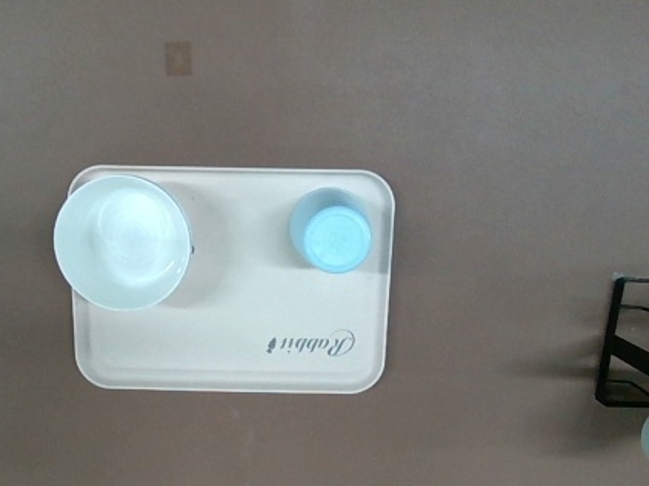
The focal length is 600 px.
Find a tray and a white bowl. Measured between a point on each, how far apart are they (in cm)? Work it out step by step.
Tray: at (225, 363), depth ≈ 60.0 cm
White bowl: at (122, 242), depth ≈ 55.9 cm
Offset across the image ≈ 15.2 cm
Depth offset = 60.0 − 55.9 = 4.1 cm
Straight-line distance = √(offset across the image² + depth offset²) = √(15.2² + 4.1²) = 15.7 cm
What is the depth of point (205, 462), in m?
0.623
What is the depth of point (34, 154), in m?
0.560
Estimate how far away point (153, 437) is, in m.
0.618
